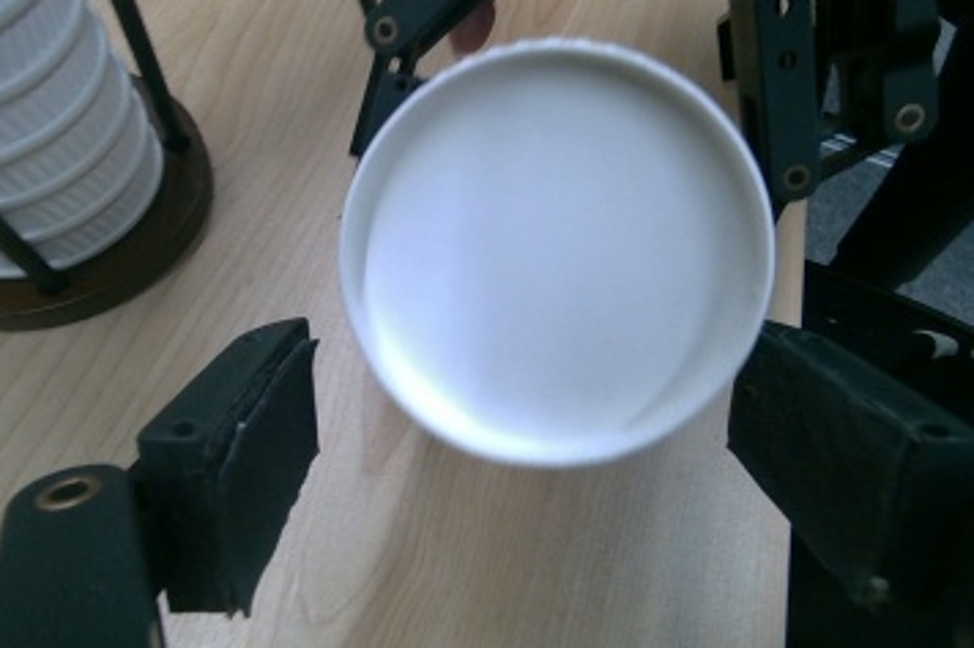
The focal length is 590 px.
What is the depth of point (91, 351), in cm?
18.0
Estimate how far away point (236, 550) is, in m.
0.069
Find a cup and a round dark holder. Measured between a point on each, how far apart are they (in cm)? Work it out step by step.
Cup: pixel (559, 233), depth ≈ 8.2 cm
Round dark holder: pixel (1, 304), depth ≈ 17.3 cm
Gap in the image plane ≈ 14.9 cm
Depth gap = 17.3 − 8.2 = 9.1 cm
Distance = √(gap in the image plane² + depth gap²) = √(14.9² + 9.1²) = 17.5 cm
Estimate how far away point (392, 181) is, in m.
0.081
